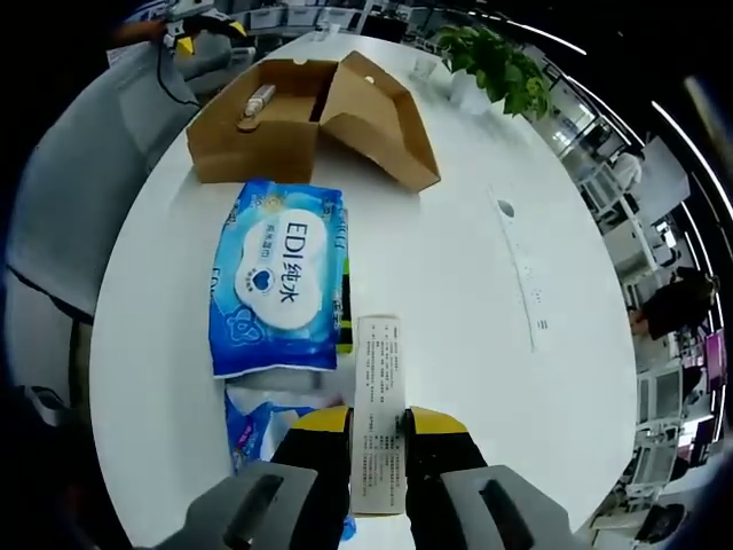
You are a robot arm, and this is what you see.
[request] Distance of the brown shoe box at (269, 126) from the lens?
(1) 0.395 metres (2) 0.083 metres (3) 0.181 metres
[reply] 3
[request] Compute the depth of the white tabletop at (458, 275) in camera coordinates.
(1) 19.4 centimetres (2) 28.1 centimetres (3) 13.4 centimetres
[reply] 2
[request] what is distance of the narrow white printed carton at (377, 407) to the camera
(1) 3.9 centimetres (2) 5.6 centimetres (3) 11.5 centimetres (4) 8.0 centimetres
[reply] 3
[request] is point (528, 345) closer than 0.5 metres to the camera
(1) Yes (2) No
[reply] 1
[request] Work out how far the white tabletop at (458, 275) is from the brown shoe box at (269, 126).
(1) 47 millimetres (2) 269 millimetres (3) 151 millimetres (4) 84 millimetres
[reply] 2
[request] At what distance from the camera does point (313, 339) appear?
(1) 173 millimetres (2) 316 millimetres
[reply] 1
